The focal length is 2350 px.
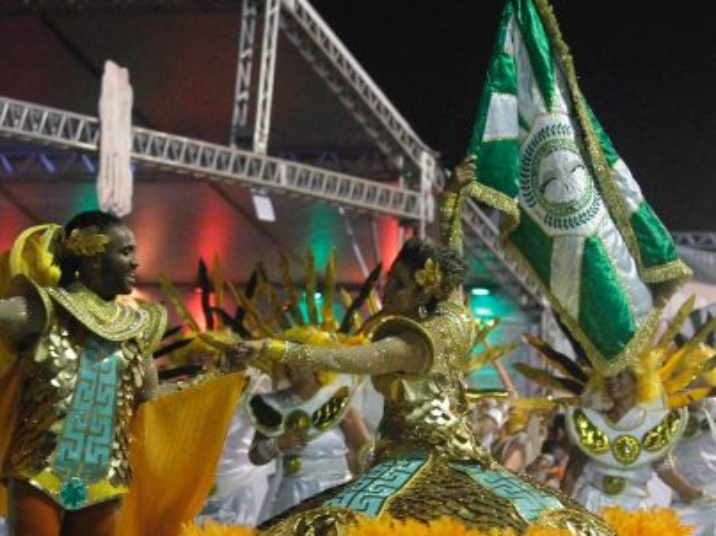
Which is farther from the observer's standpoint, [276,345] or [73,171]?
[73,171]

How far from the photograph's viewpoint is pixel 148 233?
28899 millimetres

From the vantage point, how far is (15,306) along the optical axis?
27.1ft

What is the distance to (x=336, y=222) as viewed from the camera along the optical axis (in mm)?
29915

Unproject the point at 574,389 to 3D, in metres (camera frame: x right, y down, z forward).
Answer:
(1.39, 0.78, 15.07)

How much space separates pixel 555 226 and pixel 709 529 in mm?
3122

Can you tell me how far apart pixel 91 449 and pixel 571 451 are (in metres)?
6.84

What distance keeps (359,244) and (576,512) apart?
22.1m

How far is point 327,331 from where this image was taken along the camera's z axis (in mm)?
14117

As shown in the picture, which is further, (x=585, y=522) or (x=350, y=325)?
(x=350, y=325)

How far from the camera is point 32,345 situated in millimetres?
8327

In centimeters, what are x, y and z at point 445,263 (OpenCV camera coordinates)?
(31, -2, 843)

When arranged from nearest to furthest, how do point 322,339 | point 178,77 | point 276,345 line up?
point 276,345, point 322,339, point 178,77

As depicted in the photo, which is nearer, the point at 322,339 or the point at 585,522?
the point at 585,522

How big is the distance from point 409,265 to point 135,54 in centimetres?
2021

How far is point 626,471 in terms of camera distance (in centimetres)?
1419

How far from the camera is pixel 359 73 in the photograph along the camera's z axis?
28.8 m

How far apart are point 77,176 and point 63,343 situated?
18.8m

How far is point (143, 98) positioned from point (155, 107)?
0.85ft

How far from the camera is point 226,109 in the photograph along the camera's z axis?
28916 millimetres

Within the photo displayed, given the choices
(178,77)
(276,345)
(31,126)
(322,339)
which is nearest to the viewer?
(276,345)

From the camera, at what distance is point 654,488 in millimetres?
16910

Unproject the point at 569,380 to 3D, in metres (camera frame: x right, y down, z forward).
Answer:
(1.36, 0.72, 15.06)
